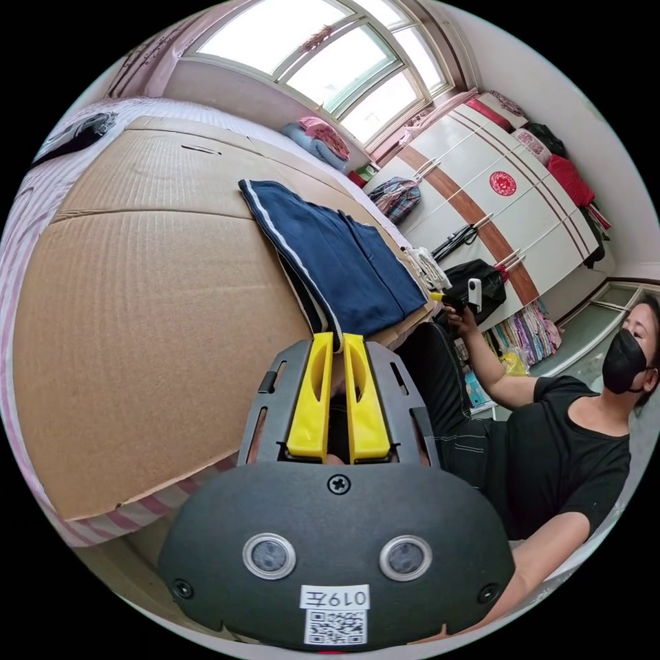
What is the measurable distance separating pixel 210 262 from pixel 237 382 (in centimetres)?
20.5

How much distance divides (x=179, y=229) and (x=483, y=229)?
14.512 ft

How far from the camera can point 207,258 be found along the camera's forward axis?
10.72 inches

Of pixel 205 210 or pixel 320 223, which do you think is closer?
pixel 205 210

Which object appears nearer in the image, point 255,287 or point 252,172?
point 255,287

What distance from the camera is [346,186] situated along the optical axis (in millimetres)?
2089

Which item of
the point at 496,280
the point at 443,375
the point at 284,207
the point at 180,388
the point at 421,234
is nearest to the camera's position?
the point at 180,388

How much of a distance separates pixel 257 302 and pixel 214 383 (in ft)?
0.502

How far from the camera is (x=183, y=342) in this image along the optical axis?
196 millimetres

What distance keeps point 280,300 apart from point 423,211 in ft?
14.467

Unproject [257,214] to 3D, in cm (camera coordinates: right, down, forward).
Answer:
(-18.2, -29.1, 39.7)

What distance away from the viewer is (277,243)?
0.378 metres

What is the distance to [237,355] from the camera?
241 mm

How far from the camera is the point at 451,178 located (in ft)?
9.188

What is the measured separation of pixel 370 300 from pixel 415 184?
14.382ft

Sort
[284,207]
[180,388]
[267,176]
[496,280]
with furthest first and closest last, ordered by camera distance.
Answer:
[496,280], [267,176], [284,207], [180,388]

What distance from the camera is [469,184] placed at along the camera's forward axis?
2.612 metres

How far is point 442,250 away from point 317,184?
10.582ft

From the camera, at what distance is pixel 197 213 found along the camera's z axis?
11.58 inches

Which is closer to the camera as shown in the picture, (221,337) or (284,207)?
(221,337)

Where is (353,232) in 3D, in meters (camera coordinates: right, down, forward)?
(0.090, -0.436, 0.761)

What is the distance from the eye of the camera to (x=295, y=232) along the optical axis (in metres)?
0.456

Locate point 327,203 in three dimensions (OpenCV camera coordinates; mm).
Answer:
(-27, -721, 922)
